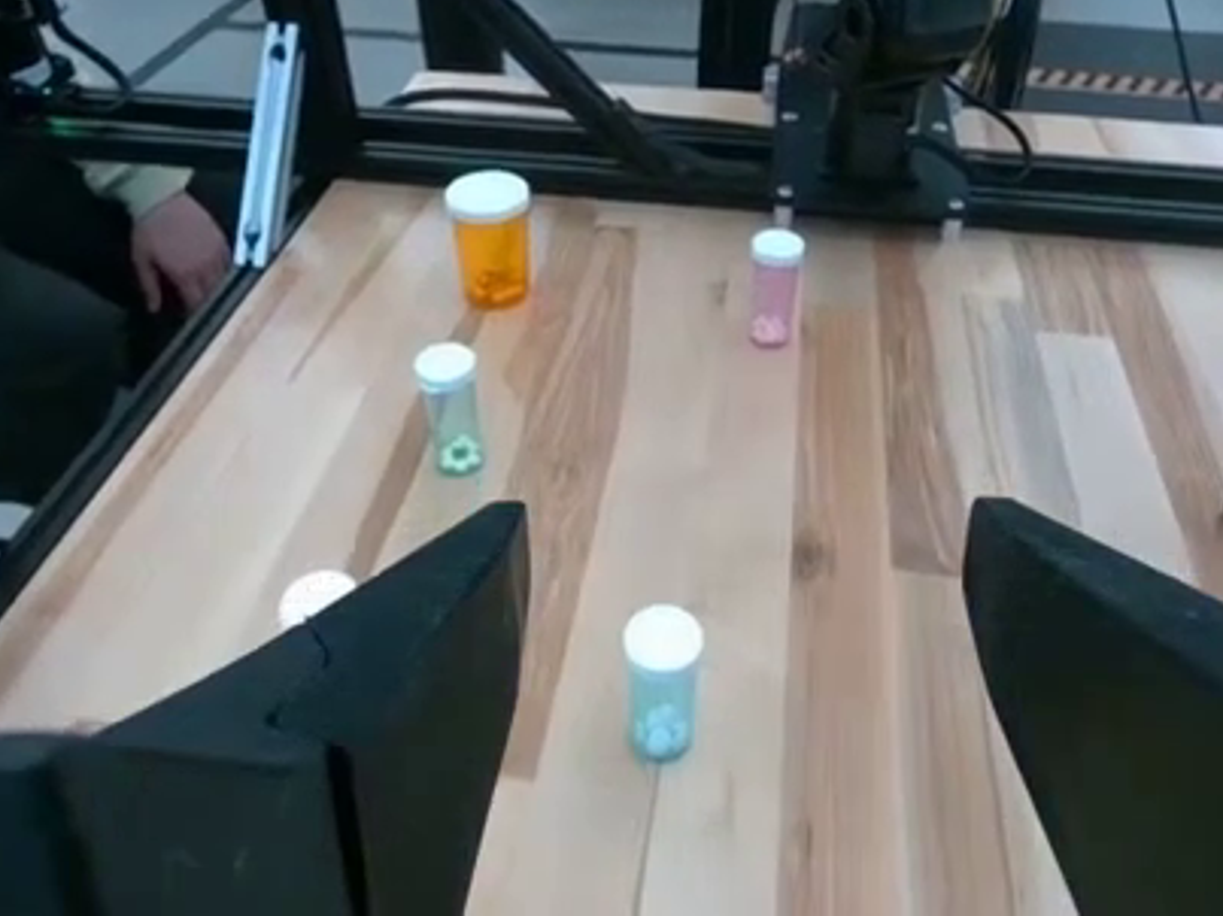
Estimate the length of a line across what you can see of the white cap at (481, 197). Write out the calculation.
Actual span ≈ 4.5 cm
Endpoints: (447, 197), (529, 197)
Span in pixels = 529 - 447 = 82 px
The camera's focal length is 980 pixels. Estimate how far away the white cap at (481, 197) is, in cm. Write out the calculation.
Depth = focal length × actual span / span in pixels = 980 × 4.5 / 82 = 53.8 cm
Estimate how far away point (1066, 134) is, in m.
0.74
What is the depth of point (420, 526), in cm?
44.0
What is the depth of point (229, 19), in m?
3.17
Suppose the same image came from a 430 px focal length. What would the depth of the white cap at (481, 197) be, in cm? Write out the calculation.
Depth = focal length × actual span / span in pixels = 430 × 4.5 / 82 = 23.6 cm
